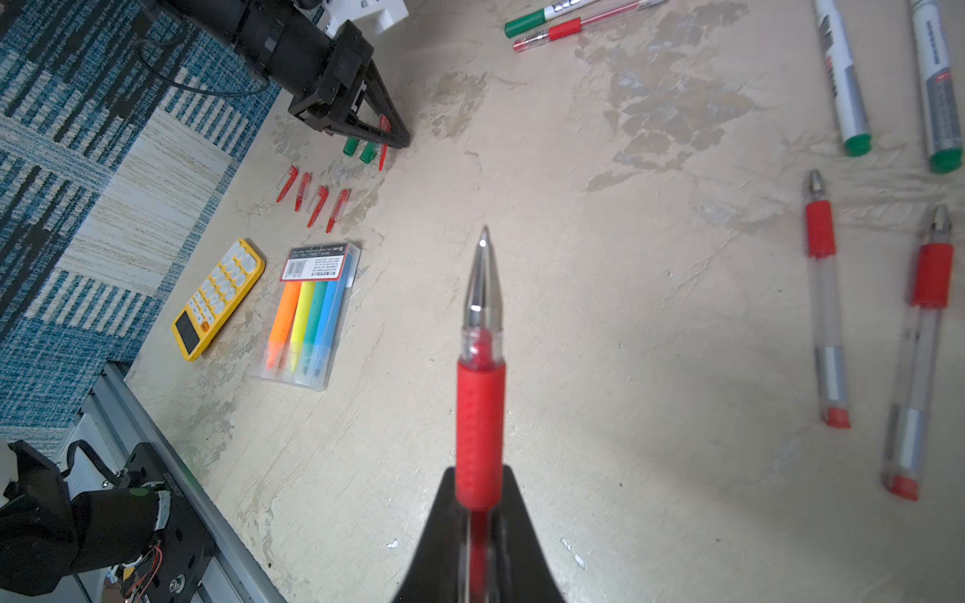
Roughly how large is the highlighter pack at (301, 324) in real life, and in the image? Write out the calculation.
Real size: about 13.3 cm
Edges: (287, 382), (322, 244)
Size in pixels = sqrt((322 - 287)^2 + (382 - 244)^2) = 142 px
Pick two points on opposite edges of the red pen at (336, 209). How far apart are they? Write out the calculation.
Real size: about 5.2 cm
Edges: (326, 231), (347, 189)
Size in pixels = sqrt((347 - 326)^2 + (231 - 189)^2) = 47 px
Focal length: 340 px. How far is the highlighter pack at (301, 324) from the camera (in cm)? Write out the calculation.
Distance = focal length * real size / size in pixels = 340 * 13.3 / 142 = 31.8 cm
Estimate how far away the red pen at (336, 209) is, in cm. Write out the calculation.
Distance = focal length * real size / size in pixels = 340 * 5.2 / 47 = 37.6 cm
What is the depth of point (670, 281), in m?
0.219
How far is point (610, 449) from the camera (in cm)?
20.4
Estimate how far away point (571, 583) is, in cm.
19.2
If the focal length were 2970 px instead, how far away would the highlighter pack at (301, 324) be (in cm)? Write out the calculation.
Distance = focal length * real size / size in pixels = 2970 * 13.3 / 142 = 278.2 cm
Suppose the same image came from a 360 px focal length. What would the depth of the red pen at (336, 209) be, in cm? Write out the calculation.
Distance = focal length * real size / size in pixels = 360 * 5.2 / 47 = 39.8 cm
